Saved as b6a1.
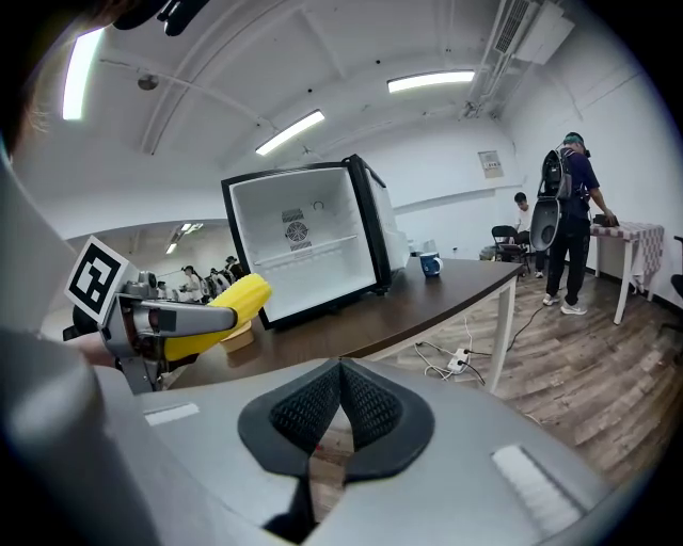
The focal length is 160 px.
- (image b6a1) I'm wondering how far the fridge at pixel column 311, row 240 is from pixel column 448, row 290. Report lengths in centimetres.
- 56.0 cm
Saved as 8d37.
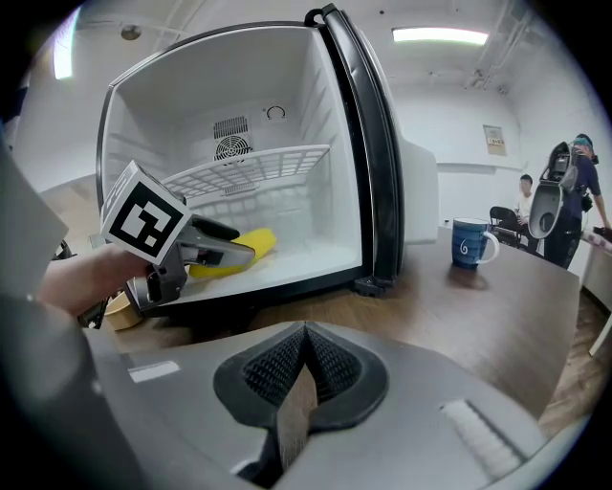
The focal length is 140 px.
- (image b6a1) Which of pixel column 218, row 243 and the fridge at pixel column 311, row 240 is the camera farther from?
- pixel column 218, row 243
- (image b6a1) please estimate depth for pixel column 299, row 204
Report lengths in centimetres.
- 65.1 cm
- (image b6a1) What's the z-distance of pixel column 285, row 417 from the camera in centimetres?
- 5.8 cm
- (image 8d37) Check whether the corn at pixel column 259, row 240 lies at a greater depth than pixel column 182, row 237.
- yes
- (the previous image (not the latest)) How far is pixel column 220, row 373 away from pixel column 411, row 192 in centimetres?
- 356.1 cm
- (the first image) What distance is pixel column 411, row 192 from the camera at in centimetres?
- 283.8 cm
